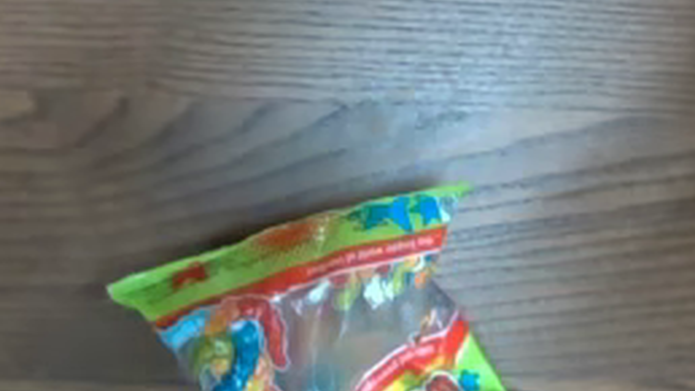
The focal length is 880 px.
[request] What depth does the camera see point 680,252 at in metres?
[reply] About 0.403 m.
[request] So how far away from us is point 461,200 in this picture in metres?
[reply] About 0.394 m.
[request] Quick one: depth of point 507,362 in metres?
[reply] About 0.400 m.
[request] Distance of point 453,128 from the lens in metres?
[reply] About 0.392 m.
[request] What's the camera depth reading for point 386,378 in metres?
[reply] About 0.366 m.
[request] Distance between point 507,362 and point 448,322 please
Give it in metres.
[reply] About 0.039 m.
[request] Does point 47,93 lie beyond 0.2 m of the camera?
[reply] Yes.
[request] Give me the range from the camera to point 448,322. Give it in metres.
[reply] About 0.382 m.
